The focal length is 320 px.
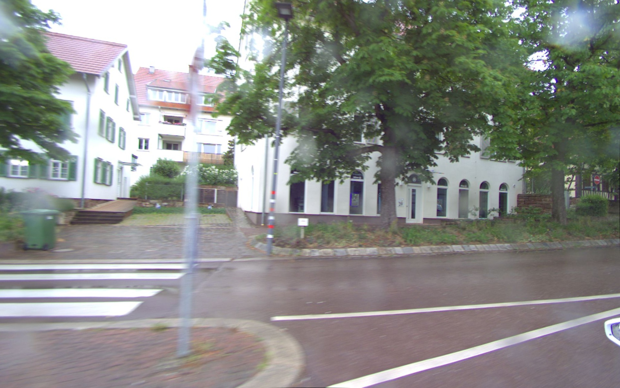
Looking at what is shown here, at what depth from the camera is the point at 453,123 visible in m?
11.0

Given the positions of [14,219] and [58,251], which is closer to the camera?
[58,251]

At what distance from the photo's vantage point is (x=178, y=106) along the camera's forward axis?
2295 millimetres

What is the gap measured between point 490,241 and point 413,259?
2.67 m

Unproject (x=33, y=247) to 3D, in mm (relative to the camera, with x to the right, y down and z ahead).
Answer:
(-7550, 1327, 8610)

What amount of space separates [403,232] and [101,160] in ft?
59.8

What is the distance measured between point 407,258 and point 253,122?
20.1 ft

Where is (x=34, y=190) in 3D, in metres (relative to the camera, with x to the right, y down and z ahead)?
(-12.89, -0.28, 14.73)

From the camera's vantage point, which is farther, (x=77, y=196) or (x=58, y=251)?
(x=77, y=196)

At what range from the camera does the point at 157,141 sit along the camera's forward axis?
111 ft

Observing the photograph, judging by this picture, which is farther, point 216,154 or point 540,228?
point 216,154

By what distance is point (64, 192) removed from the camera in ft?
55.1

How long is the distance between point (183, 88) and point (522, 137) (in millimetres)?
16604

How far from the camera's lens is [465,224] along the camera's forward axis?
12127 mm

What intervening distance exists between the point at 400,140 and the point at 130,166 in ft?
81.1

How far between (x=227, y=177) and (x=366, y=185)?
10616 millimetres

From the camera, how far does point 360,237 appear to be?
9.47 m

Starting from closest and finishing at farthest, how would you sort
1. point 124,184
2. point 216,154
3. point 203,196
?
point 203,196, point 124,184, point 216,154

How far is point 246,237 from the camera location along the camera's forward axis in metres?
10.5

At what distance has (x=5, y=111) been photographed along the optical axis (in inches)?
406

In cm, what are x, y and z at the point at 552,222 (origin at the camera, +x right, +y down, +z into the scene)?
(920, 96, 1217)

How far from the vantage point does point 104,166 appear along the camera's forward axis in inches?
777

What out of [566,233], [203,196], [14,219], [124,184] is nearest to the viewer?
[14,219]
